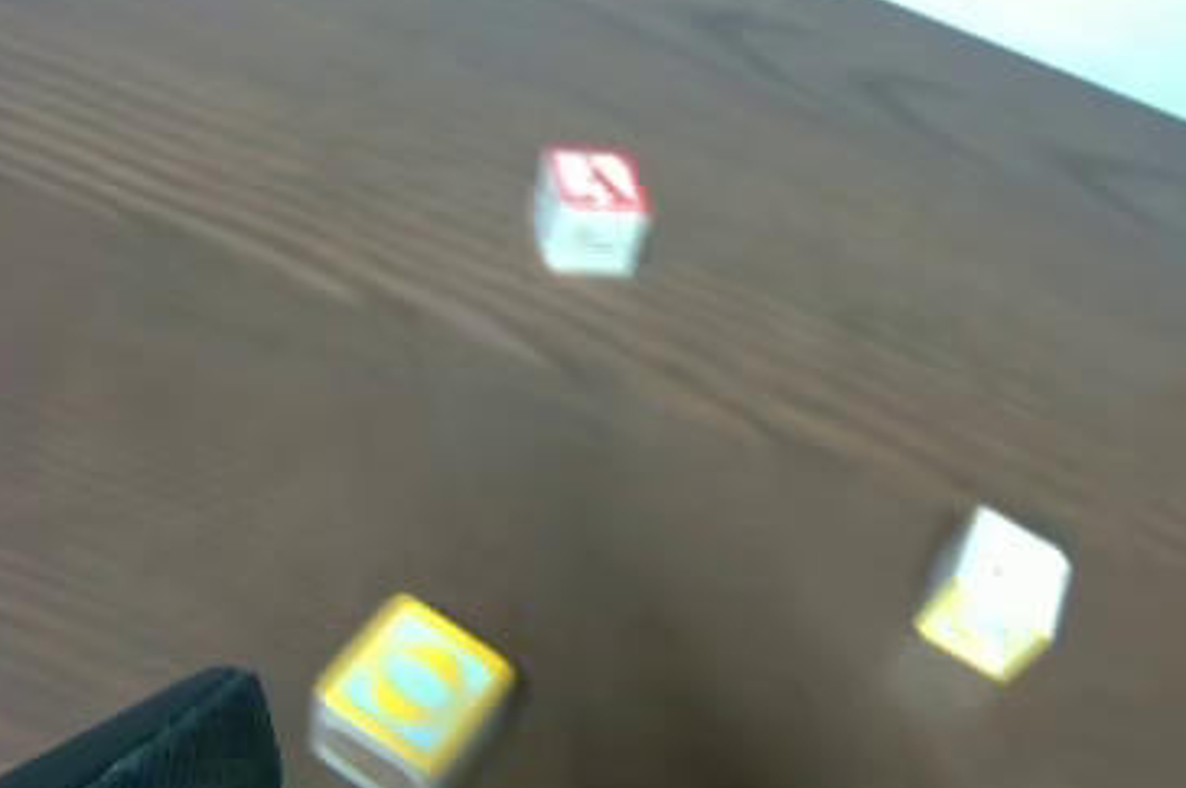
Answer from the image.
<question>Ignore everything else; how wide is the block @ (412, 685) in mm? A rough figure will do. Leave out the unit.</question>
<answer>34</answer>
<question>At what distance from the camera does the block @ (412, 685) appear in mm? A rough figure will do. Leave out the unit.</question>
<answer>223</answer>
